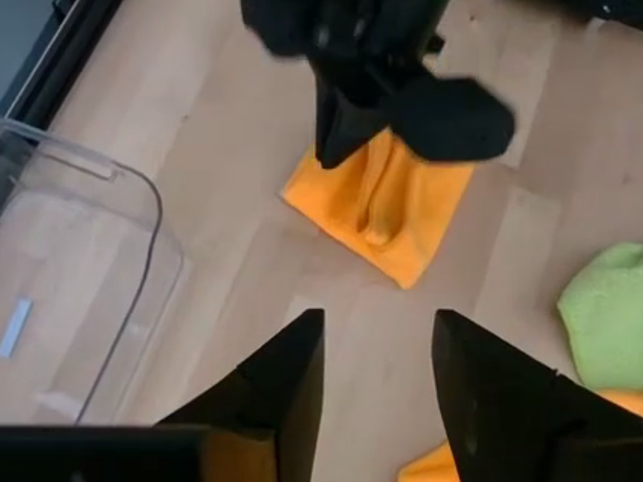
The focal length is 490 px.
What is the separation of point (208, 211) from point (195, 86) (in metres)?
0.114

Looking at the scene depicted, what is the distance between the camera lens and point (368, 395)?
0.370 metres

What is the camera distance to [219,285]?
15.17 inches

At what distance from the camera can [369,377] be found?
373 mm

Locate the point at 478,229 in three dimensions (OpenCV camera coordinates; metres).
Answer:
(0.132, -0.010, 0.408)

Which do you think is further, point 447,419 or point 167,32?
point 167,32

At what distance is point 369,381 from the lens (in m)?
0.373

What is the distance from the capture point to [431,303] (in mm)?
390

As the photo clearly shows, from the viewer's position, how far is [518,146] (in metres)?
0.429

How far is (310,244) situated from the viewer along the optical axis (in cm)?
39.8

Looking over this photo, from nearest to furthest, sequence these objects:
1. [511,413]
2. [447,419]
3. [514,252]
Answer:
[511,413]
[447,419]
[514,252]

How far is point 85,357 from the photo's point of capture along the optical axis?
36.7cm

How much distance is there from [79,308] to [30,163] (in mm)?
126

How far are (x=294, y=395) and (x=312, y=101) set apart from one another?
0.389 metres

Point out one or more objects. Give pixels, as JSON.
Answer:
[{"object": "clear plastic tub", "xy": [33, 277]}]

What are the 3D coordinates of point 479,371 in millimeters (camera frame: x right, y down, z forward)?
(26, 21, 78)

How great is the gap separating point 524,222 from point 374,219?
0.439ft

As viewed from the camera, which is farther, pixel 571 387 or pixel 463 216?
pixel 463 216
